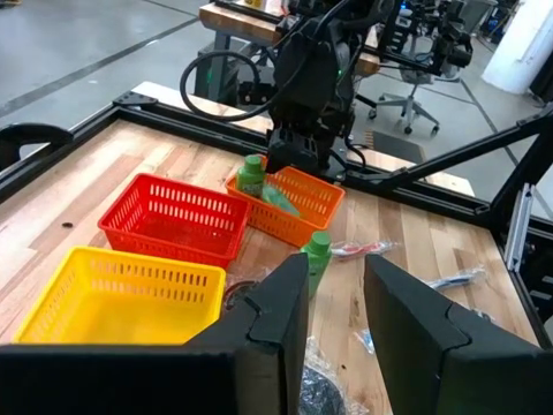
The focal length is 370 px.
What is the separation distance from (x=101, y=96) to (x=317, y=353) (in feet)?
8.323

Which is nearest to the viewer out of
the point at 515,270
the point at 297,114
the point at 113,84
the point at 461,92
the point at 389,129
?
the point at 297,114

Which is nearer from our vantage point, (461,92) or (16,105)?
(16,105)

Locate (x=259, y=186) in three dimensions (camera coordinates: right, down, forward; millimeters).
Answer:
(-22, -29, 518)

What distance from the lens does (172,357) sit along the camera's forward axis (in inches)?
1.41

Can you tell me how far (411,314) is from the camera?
68 mm

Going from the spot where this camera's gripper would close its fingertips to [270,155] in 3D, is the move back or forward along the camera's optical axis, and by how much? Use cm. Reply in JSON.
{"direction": "forward", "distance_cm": 31.0}

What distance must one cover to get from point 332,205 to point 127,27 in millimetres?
3805

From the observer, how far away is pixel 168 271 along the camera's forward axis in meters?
0.393

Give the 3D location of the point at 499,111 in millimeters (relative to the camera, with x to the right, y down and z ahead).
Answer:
(2495, -1078, 4004)

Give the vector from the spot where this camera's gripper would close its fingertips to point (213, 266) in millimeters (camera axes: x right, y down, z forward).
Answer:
(-82, 41, 284)

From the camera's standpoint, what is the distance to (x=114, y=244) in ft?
1.381

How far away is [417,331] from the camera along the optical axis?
0.066 metres

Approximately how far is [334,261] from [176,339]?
0.239 metres

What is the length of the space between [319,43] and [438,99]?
4.133 meters

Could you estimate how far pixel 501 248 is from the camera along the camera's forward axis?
0.634 meters

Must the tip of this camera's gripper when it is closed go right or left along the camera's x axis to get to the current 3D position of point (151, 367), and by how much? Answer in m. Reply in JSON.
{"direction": "left", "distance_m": 0.029}

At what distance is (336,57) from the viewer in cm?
34.4

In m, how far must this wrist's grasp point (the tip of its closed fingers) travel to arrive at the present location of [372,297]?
0.018

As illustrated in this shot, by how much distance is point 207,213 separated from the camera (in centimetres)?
50.9

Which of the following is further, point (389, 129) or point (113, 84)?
point (389, 129)

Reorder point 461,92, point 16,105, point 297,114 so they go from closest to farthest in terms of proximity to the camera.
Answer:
point 297,114 → point 16,105 → point 461,92

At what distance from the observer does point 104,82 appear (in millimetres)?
2649

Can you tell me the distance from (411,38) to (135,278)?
2.343 m

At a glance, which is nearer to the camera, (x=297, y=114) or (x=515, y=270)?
(x=297, y=114)

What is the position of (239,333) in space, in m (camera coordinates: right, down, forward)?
(-0.006, 0.021, 0.063)

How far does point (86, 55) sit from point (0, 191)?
2904 mm
